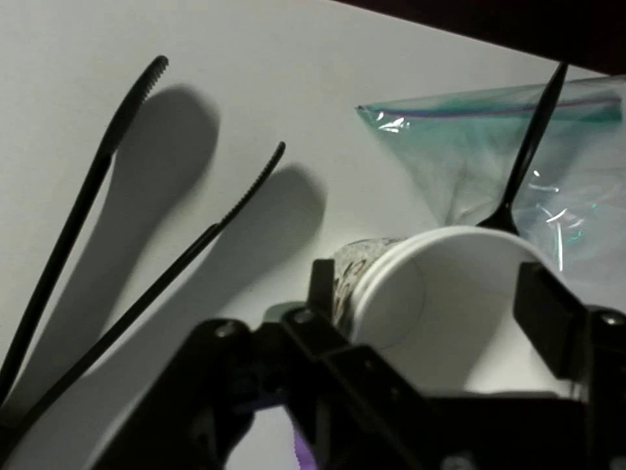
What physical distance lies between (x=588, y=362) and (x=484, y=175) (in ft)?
0.679

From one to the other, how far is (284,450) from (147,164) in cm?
17.8

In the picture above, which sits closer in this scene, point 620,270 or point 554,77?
point 554,77

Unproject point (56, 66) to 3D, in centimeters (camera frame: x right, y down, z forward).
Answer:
(-12.5, -8.2, 24.1)

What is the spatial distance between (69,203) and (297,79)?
5.29 inches

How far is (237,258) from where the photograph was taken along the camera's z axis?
0.869 ft

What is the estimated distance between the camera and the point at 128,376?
0.260m

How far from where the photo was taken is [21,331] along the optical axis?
23.3cm

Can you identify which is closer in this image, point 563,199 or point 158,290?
point 158,290

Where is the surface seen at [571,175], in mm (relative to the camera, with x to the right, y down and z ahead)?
(164, -38, 296)

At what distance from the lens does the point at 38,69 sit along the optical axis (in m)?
0.240

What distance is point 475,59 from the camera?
0.916 feet

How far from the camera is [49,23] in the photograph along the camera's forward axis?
0.239 m

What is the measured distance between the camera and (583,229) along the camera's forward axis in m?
0.301

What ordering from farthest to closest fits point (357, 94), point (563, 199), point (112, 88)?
point (563, 199), point (357, 94), point (112, 88)

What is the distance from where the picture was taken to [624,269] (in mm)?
309

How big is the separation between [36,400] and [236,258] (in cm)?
12.4

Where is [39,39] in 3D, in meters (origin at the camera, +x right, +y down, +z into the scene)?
(-0.132, -0.095, 0.239)

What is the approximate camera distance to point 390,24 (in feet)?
0.884

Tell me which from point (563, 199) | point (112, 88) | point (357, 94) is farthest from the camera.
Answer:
point (563, 199)

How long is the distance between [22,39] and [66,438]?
0.662 ft

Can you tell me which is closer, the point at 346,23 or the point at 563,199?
the point at 346,23

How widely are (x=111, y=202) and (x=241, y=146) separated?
0.073 metres
